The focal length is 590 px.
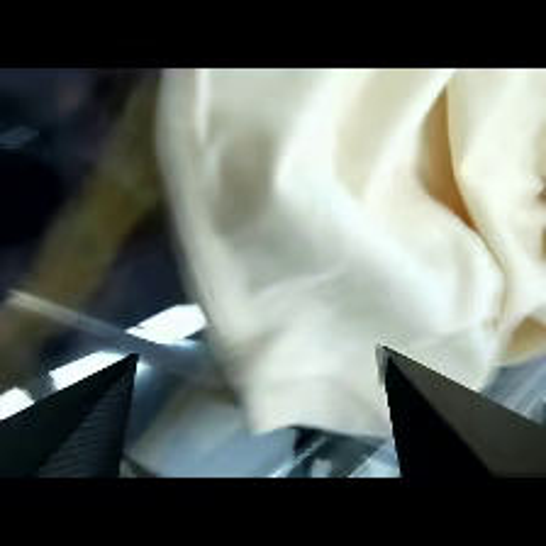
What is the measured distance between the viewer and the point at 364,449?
1.071ft

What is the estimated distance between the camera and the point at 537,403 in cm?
48.5

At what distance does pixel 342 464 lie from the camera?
1.050 feet

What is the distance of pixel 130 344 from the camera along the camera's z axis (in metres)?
0.19

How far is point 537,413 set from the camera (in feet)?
1.60

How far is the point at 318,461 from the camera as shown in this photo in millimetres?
305
